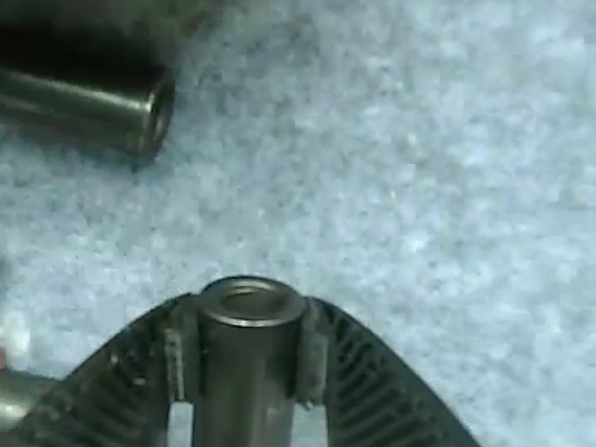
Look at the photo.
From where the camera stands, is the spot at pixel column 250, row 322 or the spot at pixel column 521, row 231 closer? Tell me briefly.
the spot at pixel column 250, row 322
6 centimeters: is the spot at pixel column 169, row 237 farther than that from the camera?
yes
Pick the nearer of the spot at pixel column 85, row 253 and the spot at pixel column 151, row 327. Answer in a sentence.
The nearer one is the spot at pixel column 151, row 327.
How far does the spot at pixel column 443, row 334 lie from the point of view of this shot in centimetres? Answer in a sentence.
That's 14.6 centimeters.
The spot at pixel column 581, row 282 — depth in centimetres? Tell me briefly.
About 13.9 centimeters.
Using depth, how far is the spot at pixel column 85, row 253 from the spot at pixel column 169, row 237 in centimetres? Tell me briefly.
Approximately 1.9 centimeters.
